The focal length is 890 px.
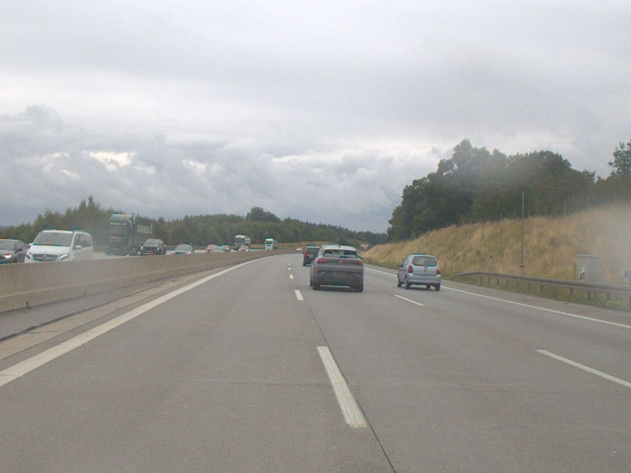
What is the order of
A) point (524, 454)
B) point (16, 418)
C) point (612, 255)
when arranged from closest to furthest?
point (524, 454), point (16, 418), point (612, 255)

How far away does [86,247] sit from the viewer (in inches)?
1497

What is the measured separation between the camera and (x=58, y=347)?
40.4ft

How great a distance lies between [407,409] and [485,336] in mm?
8102

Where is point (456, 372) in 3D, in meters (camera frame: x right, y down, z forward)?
(1.76, 1.62, 11.18)

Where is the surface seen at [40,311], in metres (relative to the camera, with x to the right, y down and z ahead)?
(-5.88, 1.53, 18.72)

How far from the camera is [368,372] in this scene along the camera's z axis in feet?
36.1

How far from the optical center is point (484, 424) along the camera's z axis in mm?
7843

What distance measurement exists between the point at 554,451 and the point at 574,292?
3007 centimetres

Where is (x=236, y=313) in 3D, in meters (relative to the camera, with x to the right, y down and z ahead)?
(-1.74, 1.61, 19.55)

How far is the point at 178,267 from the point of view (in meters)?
41.7

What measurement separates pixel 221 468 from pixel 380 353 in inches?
283

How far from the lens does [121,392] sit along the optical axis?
8854 mm

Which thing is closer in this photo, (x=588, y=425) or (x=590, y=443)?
(x=590, y=443)

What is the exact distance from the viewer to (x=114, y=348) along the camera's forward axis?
12.5m

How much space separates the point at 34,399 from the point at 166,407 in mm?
1362

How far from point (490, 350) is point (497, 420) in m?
5.91

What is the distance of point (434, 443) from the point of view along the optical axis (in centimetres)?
707

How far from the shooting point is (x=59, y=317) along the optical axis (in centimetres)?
1739

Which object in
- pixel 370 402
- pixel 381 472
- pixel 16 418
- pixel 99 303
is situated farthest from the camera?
pixel 99 303

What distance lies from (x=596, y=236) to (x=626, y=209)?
116 inches

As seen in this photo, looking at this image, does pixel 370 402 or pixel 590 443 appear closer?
pixel 590 443

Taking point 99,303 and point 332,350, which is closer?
point 332,350
